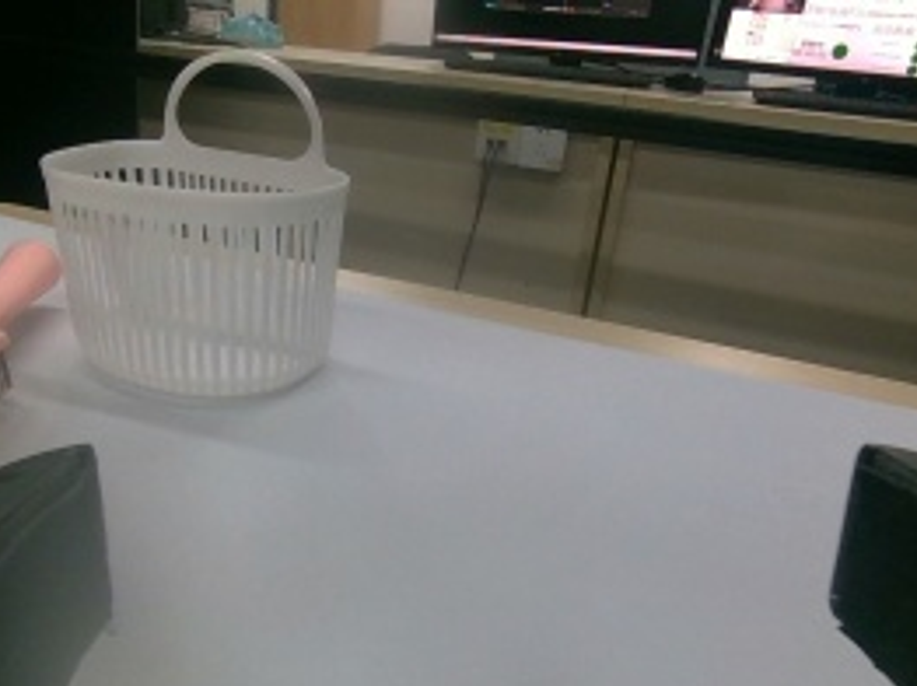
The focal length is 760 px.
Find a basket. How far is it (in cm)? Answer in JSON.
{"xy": [197, 225], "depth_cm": 29.8}
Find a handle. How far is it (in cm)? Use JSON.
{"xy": [229, 57], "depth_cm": 35.4}
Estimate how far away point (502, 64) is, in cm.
163.5
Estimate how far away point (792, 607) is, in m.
0.243
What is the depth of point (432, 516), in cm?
27.6
